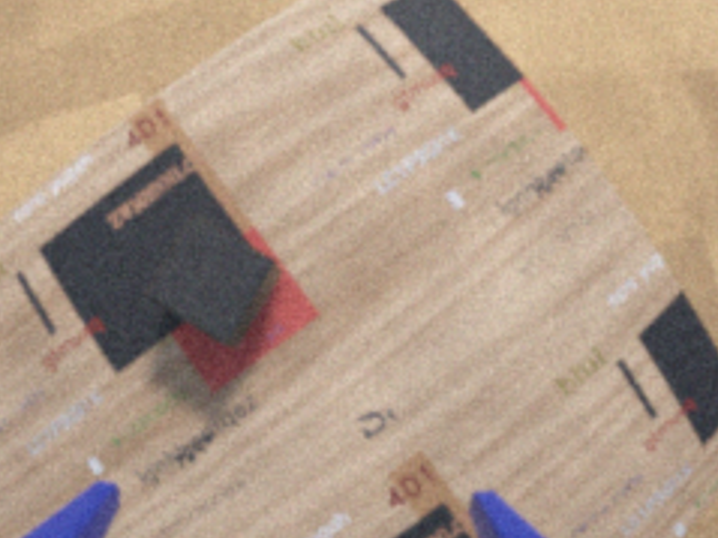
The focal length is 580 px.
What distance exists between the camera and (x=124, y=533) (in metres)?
0.24

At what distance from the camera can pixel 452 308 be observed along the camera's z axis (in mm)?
270

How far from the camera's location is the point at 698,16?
30.7 centimetres

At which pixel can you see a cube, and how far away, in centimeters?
(214, 281), 22.5 centimeters

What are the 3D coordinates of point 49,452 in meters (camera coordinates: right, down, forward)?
(-0.153, 0.091, 0.248)

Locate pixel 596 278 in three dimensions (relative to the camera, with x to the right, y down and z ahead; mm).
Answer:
(121, 4, 277)

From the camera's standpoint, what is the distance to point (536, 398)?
0.27m

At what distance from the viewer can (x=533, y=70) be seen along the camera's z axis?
0.955 ft

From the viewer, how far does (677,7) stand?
1.005 ft

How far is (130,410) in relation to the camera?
254mm

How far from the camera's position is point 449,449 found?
0.856ft
